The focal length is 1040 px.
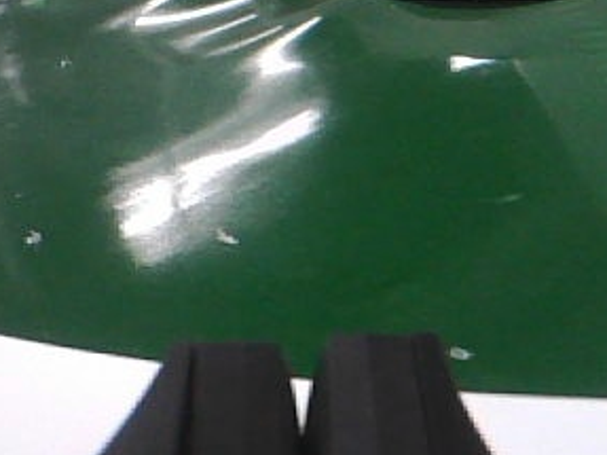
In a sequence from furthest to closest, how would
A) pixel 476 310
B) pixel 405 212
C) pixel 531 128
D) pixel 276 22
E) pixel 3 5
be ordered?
pixel 3 5 > pixel 276 22 > pixel 531 128 > pixel 405 212 > pixel 476 310

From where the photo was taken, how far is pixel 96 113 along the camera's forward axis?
2.071 ft

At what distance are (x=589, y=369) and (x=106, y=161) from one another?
11.69 inches

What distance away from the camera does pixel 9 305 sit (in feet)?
1.460

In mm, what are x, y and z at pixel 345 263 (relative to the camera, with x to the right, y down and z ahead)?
(18, 15, 446)

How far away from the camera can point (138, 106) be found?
0.635m

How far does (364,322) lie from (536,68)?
275 millimetres

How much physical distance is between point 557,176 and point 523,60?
158 millimetres

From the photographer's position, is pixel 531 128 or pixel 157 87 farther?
pixel 157 87

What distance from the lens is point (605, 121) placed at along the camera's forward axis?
54.4 cm

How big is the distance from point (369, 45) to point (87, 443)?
0.446 m

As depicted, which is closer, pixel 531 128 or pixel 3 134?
pixel 531 128

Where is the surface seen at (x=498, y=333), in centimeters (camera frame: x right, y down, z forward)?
(7.3, 3.9, 39.2)

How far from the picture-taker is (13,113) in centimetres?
64.5

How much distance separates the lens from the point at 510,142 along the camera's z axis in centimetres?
53.3

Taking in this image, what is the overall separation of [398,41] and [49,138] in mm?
239

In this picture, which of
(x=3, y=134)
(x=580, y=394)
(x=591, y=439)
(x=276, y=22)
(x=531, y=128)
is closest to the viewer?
(x=591, y=439)

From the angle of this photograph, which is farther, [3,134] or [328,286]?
[3,134]

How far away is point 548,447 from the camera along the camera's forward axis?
27.5 centimetres

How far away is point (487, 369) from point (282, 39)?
0.396 meters

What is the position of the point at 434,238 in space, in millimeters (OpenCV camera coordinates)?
(58, 5, 458)

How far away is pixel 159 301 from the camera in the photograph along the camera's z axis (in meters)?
0.436

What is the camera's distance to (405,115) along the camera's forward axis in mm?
578
